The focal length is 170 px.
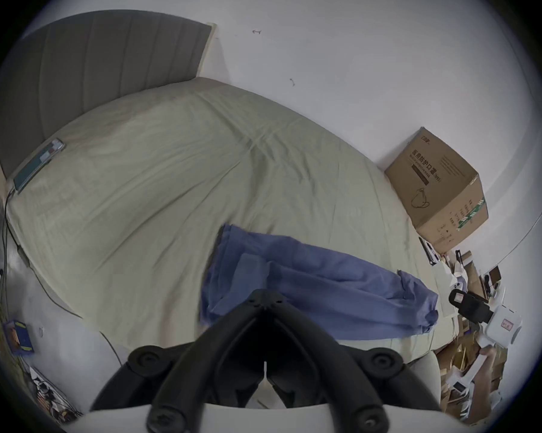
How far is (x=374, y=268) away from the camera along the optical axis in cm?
31.2

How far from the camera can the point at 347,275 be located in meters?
0.274

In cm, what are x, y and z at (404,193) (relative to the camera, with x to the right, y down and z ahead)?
(85.9, -14.5, 87.5)

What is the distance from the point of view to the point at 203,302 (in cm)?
16.9

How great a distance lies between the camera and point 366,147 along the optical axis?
1.040m

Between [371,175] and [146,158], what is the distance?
93.4 cm

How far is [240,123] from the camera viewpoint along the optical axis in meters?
0.487

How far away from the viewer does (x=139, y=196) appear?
0.207m

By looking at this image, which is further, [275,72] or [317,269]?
[275,72]

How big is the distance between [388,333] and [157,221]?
1.525 ft

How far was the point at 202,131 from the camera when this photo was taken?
375 mm

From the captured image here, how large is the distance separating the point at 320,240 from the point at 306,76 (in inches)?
39.32

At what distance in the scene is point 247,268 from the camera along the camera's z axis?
212 millimetres

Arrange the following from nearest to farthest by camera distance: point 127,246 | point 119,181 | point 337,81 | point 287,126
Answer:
point 127,246
point 119,181
point 287,126
point 337,81

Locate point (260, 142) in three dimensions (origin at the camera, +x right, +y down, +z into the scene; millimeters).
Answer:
(-29, -207, 451)

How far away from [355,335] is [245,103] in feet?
2.870

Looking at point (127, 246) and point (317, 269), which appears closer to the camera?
point (127, 246)

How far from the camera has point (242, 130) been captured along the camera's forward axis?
459 millimetres

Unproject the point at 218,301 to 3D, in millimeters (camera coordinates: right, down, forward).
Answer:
(-60, 97, 174)

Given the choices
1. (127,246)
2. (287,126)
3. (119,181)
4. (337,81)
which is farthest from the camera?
(337,81)

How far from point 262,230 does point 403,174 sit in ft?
3.876

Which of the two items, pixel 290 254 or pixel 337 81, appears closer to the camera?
pixel 290 254

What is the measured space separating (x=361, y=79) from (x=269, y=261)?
115.2 centimetres
